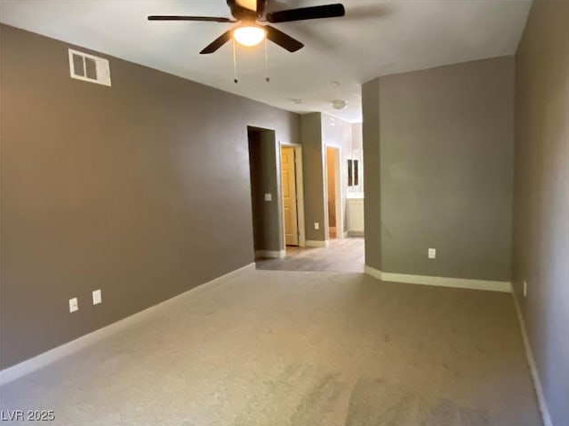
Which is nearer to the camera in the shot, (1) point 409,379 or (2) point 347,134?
(1) point 409,379

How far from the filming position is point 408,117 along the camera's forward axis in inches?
178

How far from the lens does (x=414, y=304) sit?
3.94 metres

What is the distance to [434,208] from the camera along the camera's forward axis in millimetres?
4500

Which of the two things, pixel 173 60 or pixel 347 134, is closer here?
pixel 173 60

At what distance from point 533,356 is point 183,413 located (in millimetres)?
2251

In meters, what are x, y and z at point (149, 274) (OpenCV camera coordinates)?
(-1.38, 0.63, 3.95)

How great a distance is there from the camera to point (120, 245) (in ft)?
11.9

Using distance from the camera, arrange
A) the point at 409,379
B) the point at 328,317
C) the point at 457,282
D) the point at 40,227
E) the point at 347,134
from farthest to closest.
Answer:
the point at 347,134
the point at 457,282
the point at 328,317
the point at 40,227
the point at 409,379

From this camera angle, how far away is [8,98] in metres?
2.76

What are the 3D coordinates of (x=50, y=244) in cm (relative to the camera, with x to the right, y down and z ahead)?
(-184, 25, 304)

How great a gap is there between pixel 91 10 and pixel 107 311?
245cm

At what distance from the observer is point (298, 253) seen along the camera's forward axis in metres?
6.88

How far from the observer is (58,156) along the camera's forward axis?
309 centimetres

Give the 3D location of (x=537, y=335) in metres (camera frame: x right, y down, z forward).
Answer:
(1.58, 0.77, 2.42)

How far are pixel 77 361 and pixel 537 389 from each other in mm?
3166

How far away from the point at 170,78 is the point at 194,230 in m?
1.72

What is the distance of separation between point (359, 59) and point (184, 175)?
7.40ft

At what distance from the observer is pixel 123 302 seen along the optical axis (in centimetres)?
366

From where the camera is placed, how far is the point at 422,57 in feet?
12.9

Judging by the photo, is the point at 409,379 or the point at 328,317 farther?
the point at 328,317

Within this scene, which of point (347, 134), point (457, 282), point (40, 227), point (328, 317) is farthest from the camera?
point (347, 134)

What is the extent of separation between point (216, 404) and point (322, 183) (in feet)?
17.4
